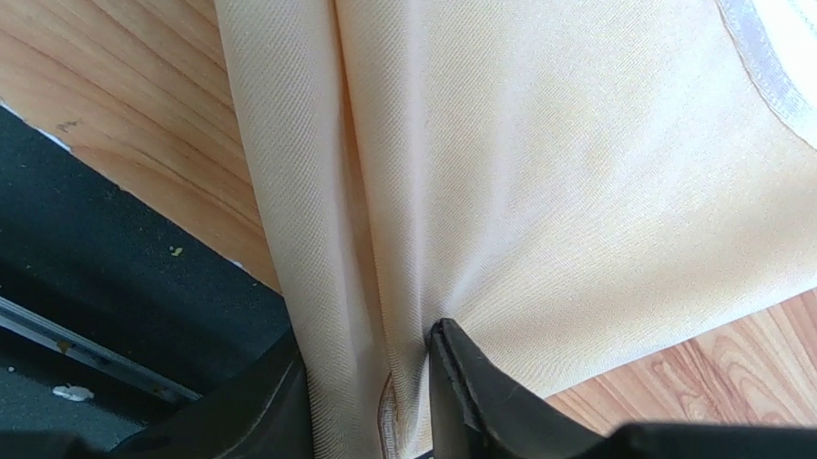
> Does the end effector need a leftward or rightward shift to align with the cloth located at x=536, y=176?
right
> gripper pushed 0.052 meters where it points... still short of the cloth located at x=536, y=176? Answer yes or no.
No.
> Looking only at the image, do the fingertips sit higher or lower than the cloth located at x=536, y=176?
Lower.
